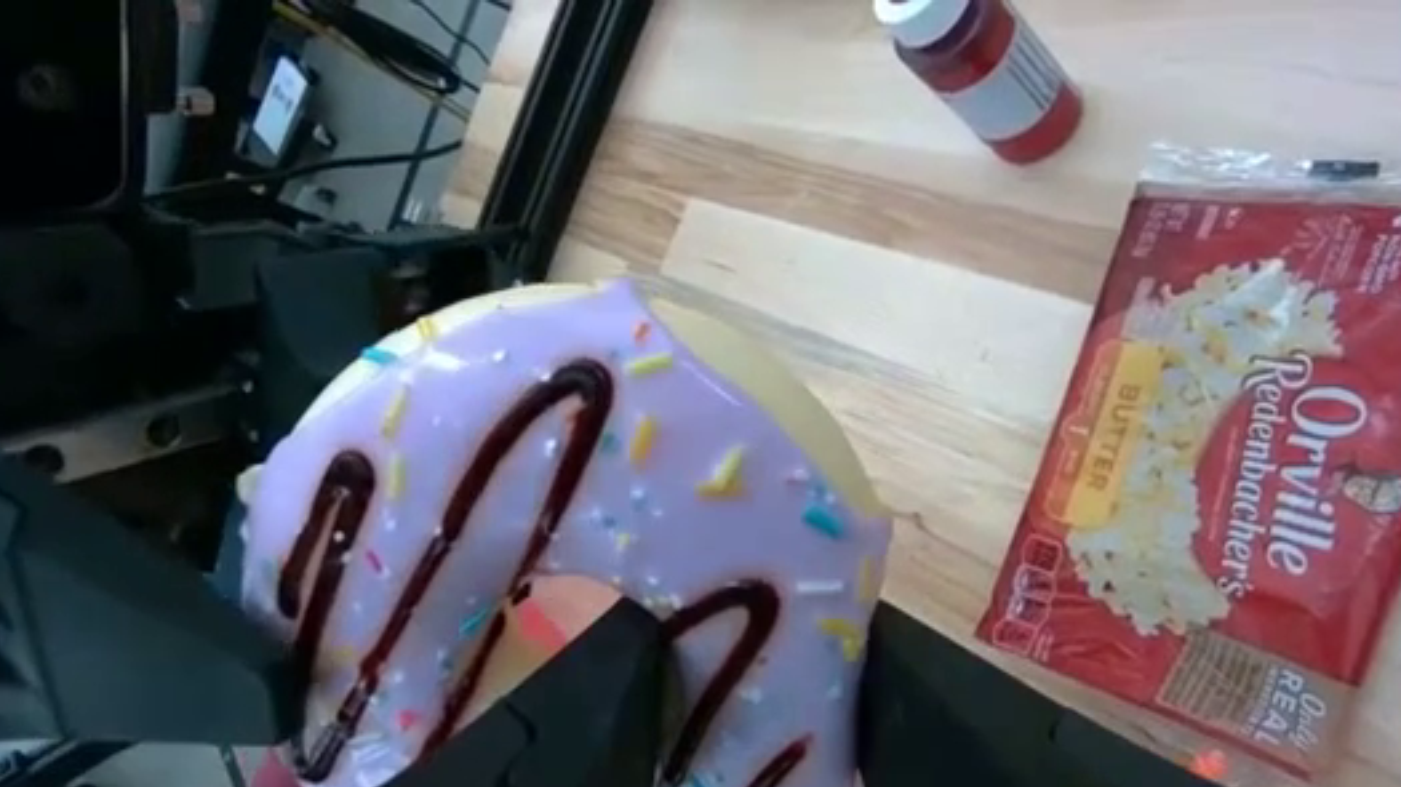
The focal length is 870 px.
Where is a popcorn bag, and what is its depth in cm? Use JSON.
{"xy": [1308, 294], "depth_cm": 24.9}
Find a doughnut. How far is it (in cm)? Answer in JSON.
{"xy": [569, 430], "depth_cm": 9.4}
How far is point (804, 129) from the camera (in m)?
0.42
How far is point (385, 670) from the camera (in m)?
0.10
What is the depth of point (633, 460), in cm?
9.4
